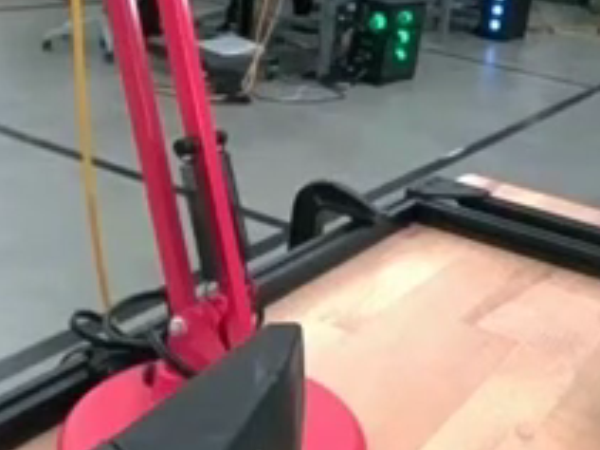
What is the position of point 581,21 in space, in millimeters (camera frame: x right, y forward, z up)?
(1944, 6149, 1402)

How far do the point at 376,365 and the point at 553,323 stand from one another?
0.156 metres

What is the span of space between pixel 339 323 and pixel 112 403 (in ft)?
0.654

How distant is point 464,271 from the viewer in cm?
72.0

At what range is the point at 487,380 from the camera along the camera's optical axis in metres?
0.570

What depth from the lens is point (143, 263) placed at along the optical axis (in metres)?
2.725

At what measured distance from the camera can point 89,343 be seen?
0.504m

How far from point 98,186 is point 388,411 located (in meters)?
2.856

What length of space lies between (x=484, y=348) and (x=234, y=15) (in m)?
4.648

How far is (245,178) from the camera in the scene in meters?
3.462

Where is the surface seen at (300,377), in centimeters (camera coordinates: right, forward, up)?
(0.0, 10.2, -1.7)

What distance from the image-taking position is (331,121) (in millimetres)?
4297

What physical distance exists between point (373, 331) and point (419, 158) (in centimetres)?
333.8

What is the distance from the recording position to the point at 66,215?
2990 millimetres

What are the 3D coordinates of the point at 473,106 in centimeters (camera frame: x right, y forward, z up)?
(92.5, 480.7, 62.6)

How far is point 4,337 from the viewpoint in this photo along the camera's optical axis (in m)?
2.260

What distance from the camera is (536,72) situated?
18.396 feet

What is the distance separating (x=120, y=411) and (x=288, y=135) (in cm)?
360.3
